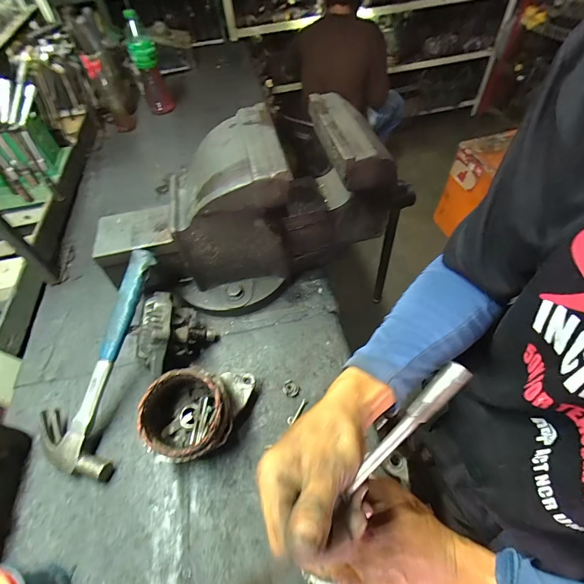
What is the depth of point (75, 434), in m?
0.47
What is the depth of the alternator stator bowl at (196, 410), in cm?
45.4
